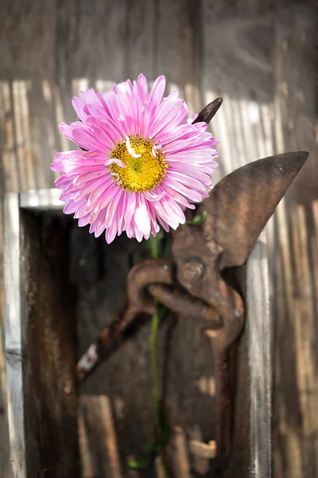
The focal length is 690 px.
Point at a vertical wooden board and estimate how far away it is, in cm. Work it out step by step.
Location: (13, 338)
Edges: (11, 193), (16, 477)
Span in pixels = √((16 - 11)² + (477 - 193)²) = 284 px
Physical span ≈ 16.6 cm
Distance = focal length · physical span / span in pixels = 690 · 16.6 / 284 = 40.3 cm
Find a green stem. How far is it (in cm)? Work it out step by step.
Location: (157, 388)
Edges: (155, 302), (164, 476)
Span in pixels = √((164 - 155)² + (476 - 302)²) = 174 px
Physical span ≈ 11.1 cm
Distance = focal length · physical span / span in pixels = 690 · 11.1 / 174 = 44.0 cm
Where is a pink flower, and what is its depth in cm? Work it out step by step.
Location: (133, 161)
Edges: (79, 225), (186, 105)
Span in pixels = √((186 - 79)² + (225 - 105)²) = 161 px
Physical span ≈ 7.9 cm
Distance = focal length · physical span / span in pixels = 690 · 7.9 / 161 = 33.9 cm
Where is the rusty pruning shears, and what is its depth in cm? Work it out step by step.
Location: (204, 270)
Edges: (80, 378), (265, 158)
Span in pixels = √((265 - 80)² + (378 - 158)²) = 287 px
Physical span ≈ 16.2 cm
Distance = focal length · physical span / span in pixels = 690 · 16.2 / 287 = 38.9 cm
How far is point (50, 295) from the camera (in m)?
0.434
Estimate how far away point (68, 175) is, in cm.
34.0
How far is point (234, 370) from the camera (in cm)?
42.5
